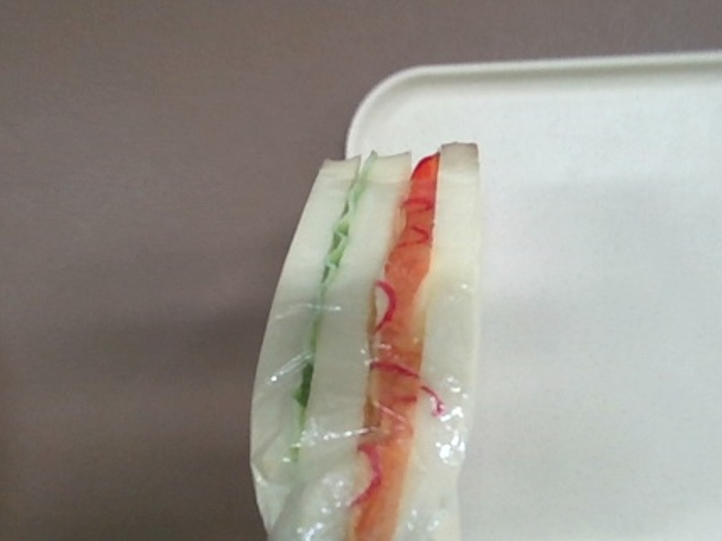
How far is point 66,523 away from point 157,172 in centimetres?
18.3

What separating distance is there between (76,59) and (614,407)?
28.4 centimetres

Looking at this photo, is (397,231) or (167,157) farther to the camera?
(167,157)

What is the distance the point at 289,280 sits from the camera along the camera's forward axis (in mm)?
163

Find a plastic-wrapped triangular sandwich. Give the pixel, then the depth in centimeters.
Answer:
(373, 405), 13.6 centimeters

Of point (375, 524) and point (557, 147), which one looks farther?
point (557, 147)

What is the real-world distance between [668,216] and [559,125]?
59 millimetres

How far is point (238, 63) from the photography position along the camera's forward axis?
296 millimetres

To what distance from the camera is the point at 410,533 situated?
0.411 feet

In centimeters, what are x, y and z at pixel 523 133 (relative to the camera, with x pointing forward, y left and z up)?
(27.4, -6.8, 5.6)

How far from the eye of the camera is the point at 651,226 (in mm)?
266

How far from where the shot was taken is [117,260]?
0.314 metres

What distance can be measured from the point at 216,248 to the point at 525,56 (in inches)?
6.19

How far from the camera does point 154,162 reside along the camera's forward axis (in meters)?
0.307

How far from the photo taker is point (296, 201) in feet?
0.969

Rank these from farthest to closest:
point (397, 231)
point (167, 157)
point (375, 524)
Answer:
point (167, 157), point (397, 231), point (375, 524)

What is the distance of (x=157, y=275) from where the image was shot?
0.310 metres

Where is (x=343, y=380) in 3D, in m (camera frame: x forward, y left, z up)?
(0.140, 0.004, -0.024)
